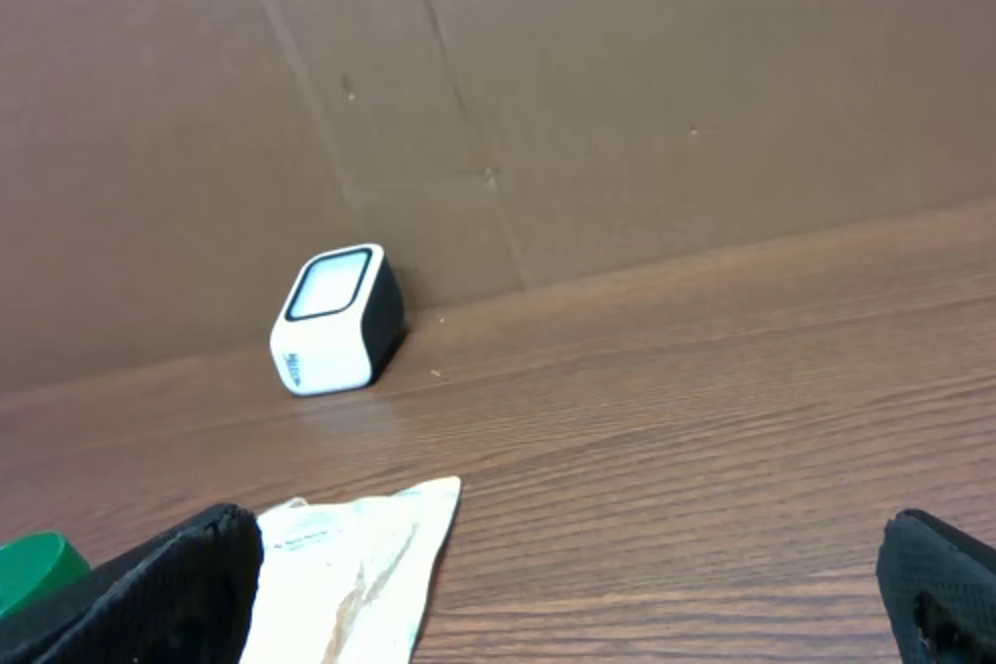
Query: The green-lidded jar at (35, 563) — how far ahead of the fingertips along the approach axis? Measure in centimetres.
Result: About 15.0 centimetres along the axis.
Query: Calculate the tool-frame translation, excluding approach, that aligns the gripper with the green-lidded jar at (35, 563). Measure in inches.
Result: It's 10.0 inches to the left and 6.5 inches down in the gripper's frame.
